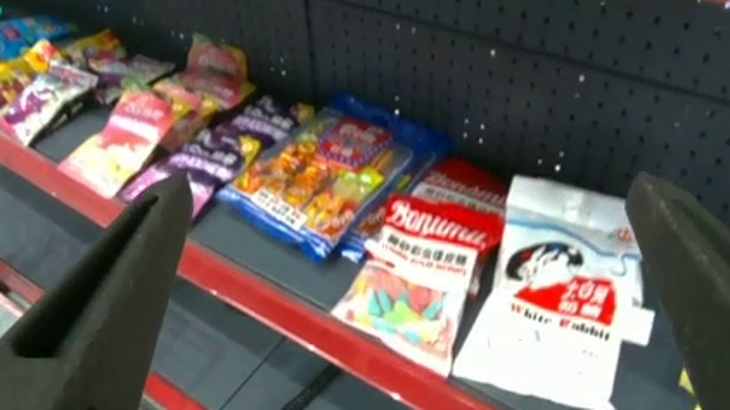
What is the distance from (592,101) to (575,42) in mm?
66

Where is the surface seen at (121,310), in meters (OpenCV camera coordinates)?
(-0.038, 0.017, 0.089)

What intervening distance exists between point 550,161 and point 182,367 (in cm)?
69.8

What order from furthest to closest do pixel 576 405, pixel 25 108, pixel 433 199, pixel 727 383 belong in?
1. pixel 25 108
2. pixel 433 199
3. pixel 576 405
4. pixel 727 383

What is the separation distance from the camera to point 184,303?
1.06m

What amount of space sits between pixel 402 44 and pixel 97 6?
612 mm

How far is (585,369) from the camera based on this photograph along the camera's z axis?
0.49 meters

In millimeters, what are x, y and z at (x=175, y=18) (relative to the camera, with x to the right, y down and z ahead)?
(-292, -288, 882)

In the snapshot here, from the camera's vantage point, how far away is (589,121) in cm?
60.3

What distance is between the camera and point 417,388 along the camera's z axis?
1.685 ft

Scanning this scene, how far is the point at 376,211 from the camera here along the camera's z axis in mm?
640

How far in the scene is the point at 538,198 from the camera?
580mm

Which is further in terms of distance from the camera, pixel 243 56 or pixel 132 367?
pixel 243 56

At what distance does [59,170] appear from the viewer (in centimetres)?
73.3

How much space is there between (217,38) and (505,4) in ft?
1.53

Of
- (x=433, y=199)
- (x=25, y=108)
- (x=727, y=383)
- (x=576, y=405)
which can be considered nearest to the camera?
(x=727, y=383)

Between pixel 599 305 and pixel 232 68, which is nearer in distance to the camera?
pixel 599 305

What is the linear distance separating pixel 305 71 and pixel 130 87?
0.919ft

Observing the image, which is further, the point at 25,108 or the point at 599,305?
the point at 25,108

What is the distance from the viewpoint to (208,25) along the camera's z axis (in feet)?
2.79

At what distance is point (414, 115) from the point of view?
73.1 centimetres

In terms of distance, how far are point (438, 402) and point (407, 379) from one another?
34 millimetres

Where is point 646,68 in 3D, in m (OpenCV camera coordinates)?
(0.266, -0.129, 0.539)
